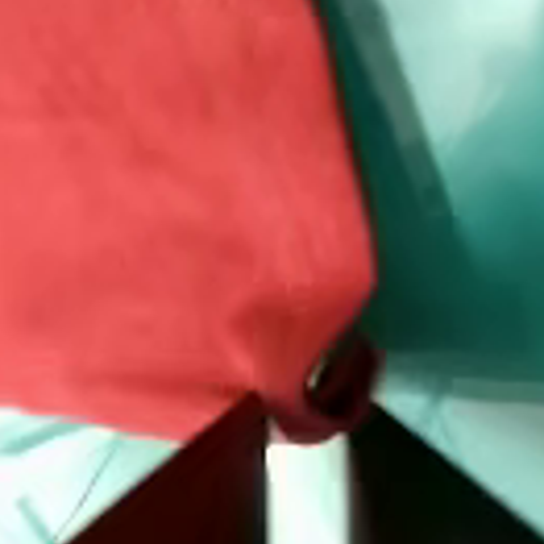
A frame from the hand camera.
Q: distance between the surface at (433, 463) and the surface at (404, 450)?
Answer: 0.005 metres
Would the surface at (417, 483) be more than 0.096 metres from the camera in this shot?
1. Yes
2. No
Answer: 1. Yes
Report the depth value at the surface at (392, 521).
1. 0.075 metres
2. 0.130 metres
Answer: 2. 0.130 metres
